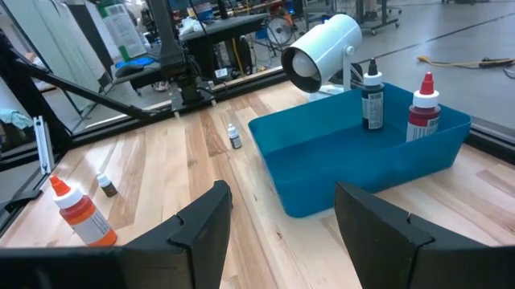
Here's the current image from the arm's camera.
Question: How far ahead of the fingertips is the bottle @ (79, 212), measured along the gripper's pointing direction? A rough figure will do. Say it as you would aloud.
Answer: seventeen centimetres

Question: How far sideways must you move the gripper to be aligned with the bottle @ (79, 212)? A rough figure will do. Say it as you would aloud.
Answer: left: twenty-three centimetres

